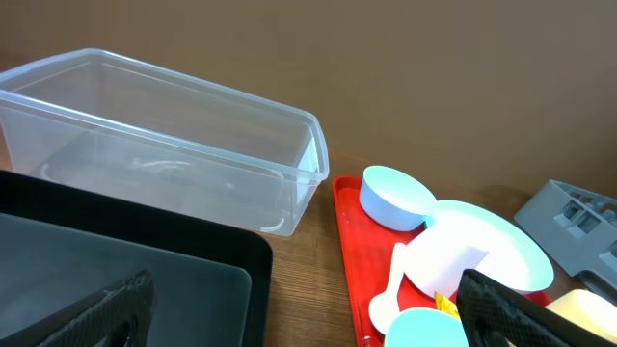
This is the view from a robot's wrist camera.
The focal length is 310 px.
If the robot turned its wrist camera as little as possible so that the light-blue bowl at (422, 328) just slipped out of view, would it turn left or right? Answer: left
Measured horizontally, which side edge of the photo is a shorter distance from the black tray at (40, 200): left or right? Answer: left
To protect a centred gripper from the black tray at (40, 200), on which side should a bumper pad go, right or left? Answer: left
